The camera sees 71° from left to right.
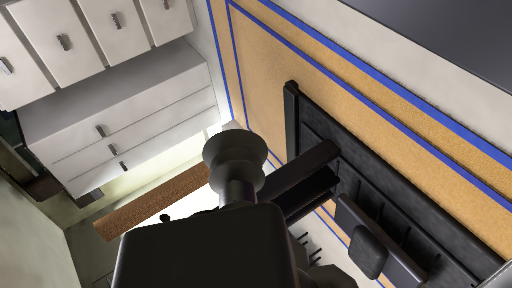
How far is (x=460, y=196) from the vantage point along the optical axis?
1880 mm

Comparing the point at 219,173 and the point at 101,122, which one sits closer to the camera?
the point at 219,173

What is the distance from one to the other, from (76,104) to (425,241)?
3907 millimetres

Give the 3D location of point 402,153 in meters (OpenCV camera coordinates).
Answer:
(0.867, 0.056, 2.113)

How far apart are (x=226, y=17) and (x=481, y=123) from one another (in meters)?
2.419

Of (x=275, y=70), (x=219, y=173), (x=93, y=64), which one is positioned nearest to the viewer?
(x=219, y=173)

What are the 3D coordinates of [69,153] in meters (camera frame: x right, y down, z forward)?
(-2.194, 0.112, 4.201)

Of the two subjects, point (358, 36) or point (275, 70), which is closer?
point (358, 36)

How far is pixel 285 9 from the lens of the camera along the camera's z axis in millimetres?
2430

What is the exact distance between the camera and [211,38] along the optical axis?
397.2 cm

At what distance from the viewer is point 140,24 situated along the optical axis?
3673 millimetres

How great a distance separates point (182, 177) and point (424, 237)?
344.2cm

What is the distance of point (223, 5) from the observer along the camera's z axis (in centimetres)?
324.3

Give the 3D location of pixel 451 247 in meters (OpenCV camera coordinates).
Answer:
(1.134, 0.600, 2.071)

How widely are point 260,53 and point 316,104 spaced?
2.492 feet

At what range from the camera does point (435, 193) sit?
203.8 centimetres

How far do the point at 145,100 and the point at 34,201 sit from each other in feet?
9.045

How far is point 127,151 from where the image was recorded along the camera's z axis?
4660 mm

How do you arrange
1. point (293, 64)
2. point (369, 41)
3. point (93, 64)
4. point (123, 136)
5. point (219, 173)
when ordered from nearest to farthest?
point (219, 173)
point (369, 41)
point (293, 64)
point (93, 64)
point (123, 136)

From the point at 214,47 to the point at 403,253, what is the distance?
114.04 inches

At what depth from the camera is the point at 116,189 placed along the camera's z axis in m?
6.322

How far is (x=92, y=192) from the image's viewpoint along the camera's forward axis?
584.8cm

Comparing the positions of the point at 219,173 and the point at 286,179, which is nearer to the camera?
the point at 219,173
